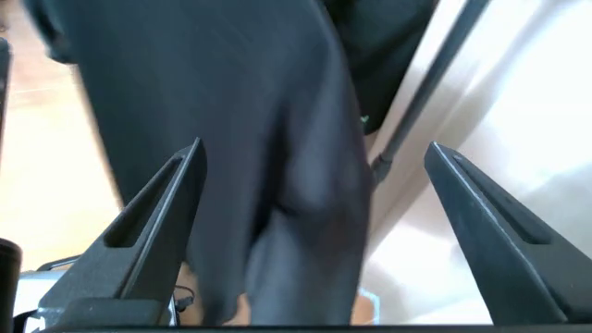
**Question:** I need to know if the spot at column 510, row 123 is closer than 280 millimetres to the camera. (Y/N)
**Answer:** N

**Question:** Estimate the camera's range to the spot at column 532, row 141. Report lengths in mm. A rough figure will do. Write numbers in words.
**Answer:** four hundred eighty millimetres

**Question:** What's the distance from my viewpoint to the spot at column 23, row 105 (mm)? A rough figure will do. Write numbers in words.
**Answer:** one thousand four hundred forty-four millimetres

**Question:** What is the range offset of the spot at column 61, row 118 behind the spot at column 525, row 167 (mm)? A rough figure will do. Write numbers in words.
**Answer:** nine hundred twenty-two millimetres

**Question:** Depth of the spot at column 511, row 18 from the viewer (mm)? A rough figure will do. Write numbers in words.
**Answer:** four hundred forty-eight millimetres

